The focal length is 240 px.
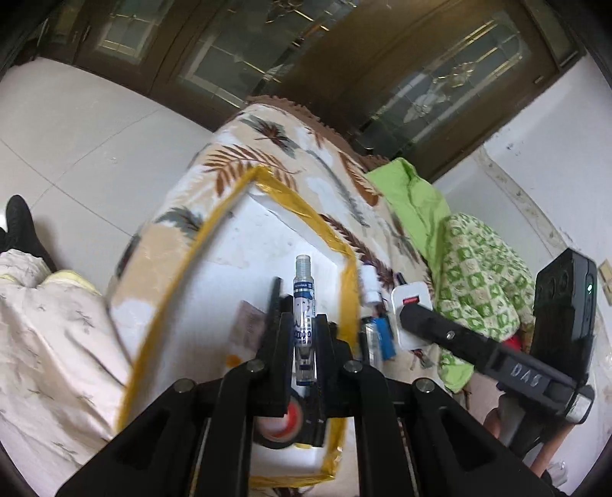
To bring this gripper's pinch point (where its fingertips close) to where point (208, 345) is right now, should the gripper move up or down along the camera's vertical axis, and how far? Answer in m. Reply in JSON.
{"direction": "down", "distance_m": 0.035}

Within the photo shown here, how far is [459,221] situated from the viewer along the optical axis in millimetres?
561

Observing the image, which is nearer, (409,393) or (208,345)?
(409,393)

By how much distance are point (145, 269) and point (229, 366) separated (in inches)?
4.47

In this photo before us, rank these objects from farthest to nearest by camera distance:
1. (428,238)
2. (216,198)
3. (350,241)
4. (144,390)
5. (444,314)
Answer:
(428,238) → (444,314) → (350,241) → (216,198) → (144,390)

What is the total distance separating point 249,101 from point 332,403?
2.583 feet

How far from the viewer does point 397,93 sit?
865 millimetres

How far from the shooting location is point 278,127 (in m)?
0.480

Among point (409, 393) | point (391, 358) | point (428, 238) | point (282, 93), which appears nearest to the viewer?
point (409, 393)

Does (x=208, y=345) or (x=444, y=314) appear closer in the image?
(x=208, y=345)

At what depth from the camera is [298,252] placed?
0.302 m

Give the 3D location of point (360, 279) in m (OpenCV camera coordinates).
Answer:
(0.089, 0.033, 0.356)

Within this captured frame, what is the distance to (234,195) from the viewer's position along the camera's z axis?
0.207 m

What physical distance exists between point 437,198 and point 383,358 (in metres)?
0.619

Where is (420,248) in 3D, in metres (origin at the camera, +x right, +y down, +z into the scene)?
(0.329, -0.027, 0.603)

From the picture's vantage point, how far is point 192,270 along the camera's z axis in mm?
187

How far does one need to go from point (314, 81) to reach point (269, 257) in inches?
40.40

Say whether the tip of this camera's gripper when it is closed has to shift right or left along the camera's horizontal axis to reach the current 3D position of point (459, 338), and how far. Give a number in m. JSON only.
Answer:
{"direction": "right", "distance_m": 0.092}

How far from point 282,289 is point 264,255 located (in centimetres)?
4.2

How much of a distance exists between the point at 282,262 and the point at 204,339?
0.134 meters

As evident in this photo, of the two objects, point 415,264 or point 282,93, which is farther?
point 282,93

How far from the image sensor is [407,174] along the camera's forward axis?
0.726 m

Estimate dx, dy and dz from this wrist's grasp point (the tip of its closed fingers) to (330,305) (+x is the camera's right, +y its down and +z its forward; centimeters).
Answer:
(3.4, 2.6, 16.6)

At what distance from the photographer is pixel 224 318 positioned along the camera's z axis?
0.619 feet

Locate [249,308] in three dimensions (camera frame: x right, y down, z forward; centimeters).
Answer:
(-5.1, 4.7, 21.2)

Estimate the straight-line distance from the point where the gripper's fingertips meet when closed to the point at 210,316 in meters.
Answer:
0.093

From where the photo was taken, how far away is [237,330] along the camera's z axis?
191 millimetres
